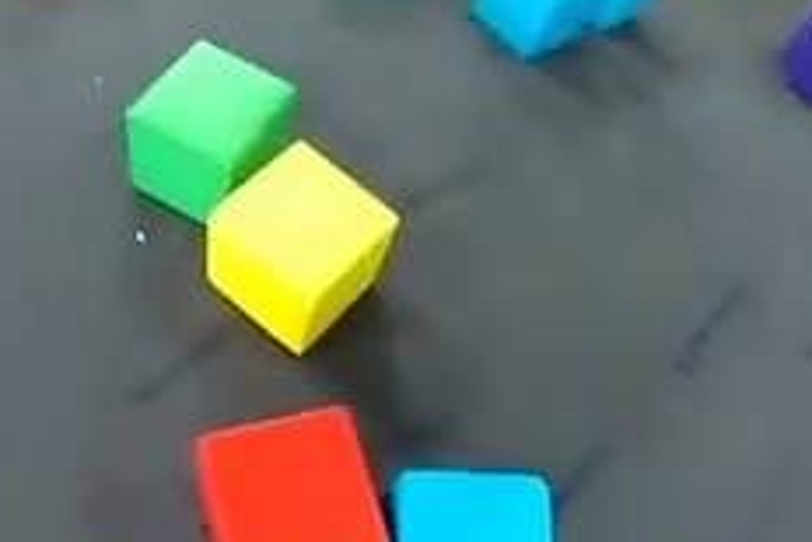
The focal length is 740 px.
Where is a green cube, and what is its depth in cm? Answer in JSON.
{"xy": [215, 113], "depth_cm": 16.1}
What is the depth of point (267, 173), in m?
0.157
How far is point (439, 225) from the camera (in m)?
0.200
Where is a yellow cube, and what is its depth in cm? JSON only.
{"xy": [302, 236], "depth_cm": 15.3}
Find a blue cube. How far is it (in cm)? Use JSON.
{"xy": [474, 533], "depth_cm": 13.4}
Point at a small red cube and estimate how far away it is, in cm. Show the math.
Location: (285, 487)
Opposite edges: (207, 525), (373, 481)
Span in the image = √((373 - 207)² + (525 - 481)²) = 172 px
Actual span ≈ 3.1 cm
Depth = focal length · actual span / span in the image = 740 · 3.1 / 172 = 13.3 cm
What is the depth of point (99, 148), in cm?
18.3
